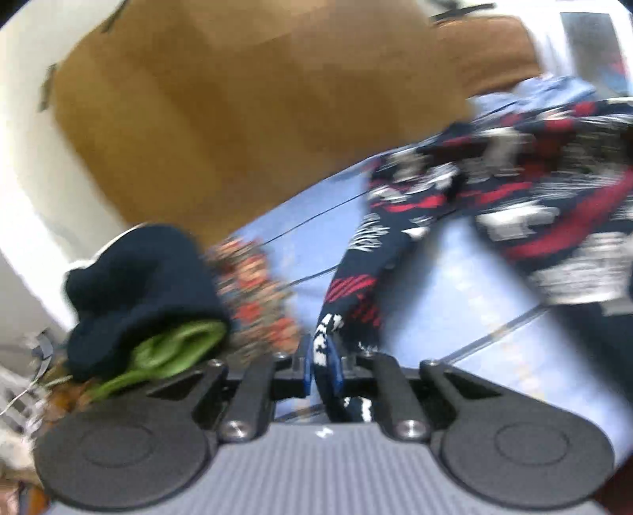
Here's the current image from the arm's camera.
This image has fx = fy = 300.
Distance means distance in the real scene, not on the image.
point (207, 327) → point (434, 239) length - 21.2 centimeters
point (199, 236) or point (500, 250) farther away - Point (199, 236)
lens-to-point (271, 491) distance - 4.1 centimeters
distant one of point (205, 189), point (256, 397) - Point (205, 189)
